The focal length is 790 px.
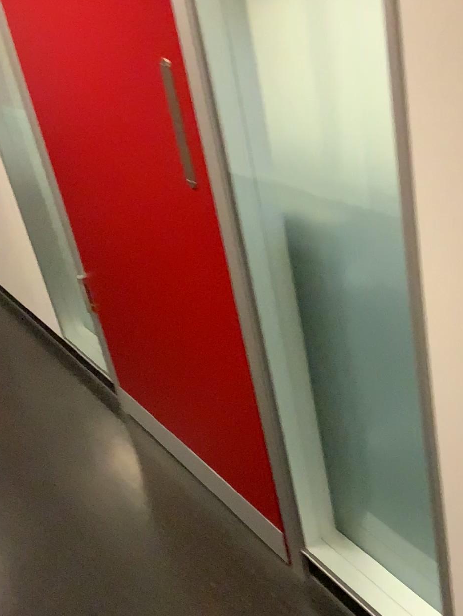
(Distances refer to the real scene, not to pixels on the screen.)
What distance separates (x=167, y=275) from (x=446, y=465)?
851 mm

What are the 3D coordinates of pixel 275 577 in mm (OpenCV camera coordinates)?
(101, 614, 1782)

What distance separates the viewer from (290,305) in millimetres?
1501

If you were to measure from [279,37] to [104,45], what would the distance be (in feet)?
1.45

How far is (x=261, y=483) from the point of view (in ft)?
5.87

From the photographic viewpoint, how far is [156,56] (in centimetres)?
137

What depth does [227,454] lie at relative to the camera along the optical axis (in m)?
1.87

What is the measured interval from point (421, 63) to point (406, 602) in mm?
1049

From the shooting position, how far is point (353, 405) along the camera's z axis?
58.0 inches

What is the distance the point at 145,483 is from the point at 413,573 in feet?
3.01

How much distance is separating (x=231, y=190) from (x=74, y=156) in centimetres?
75

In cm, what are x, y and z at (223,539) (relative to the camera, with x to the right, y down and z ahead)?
(-2, 57, 193)

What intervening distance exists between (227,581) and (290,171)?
974mm

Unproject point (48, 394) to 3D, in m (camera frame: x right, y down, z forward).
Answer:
(-0.64, 0.30, 2.77)

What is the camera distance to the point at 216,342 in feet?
5.47

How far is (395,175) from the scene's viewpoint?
3.19 feet

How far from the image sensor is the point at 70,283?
268cm

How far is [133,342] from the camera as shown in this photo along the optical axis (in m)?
2.19
